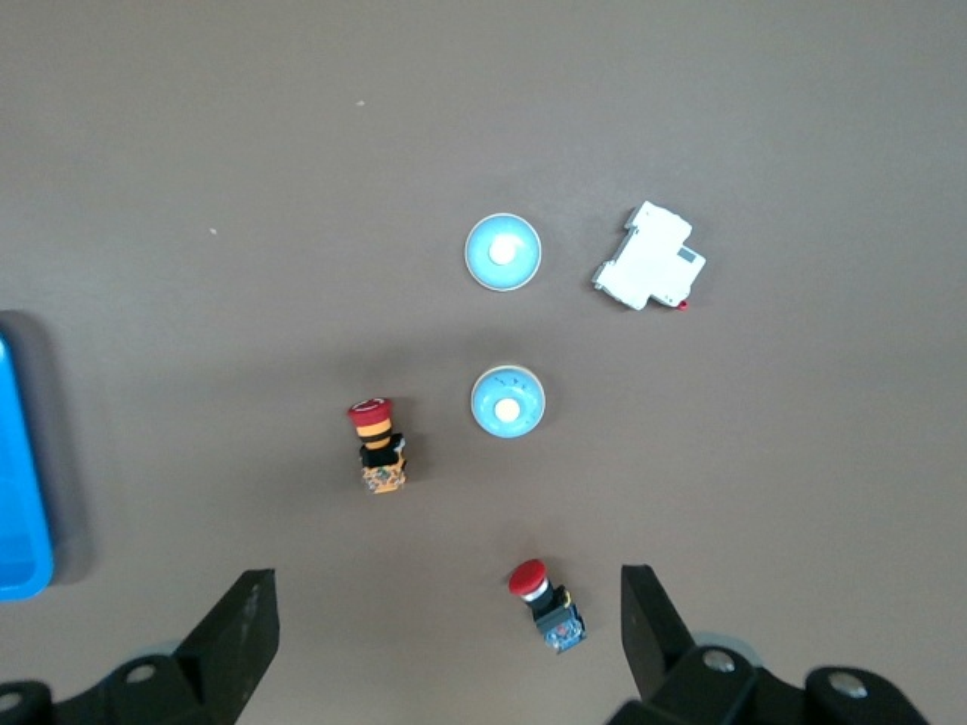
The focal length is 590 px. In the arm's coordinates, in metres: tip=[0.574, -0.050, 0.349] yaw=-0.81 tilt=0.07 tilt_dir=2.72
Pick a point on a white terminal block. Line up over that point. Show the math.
White terminal block: pixel (653, 265)
Going straight down, the gripper lands at: (494, 380)
Gap right in the image ~ 0.126 m
Gap up in the image ~ 0.092 m
Image right, in the arm's axes = (cos(yaw), sin(yaw)) = (cos(-0.81), sin(-0.81)) = (0.689, -0.724)
Image up, in the arm's axes = (-sin(yaw), cos(yaw)) = (0.724, 0.689)
Move = gap right * image right + gap up * image up = 0.126 * (0.689, -0.724) + 0.092 * (0.724, 0.689) = (0.153, -0.028) m
New position = tip + move = (0.574, -0.050) + (0.153, -0.028) = (0.727, -0.078) m
Distance to move = sqrt(0.153**2 + (-0.028)**2) = 0.156 m
Lined up before the move (within 0.02 m)? 0.156 >= 0.02, so no
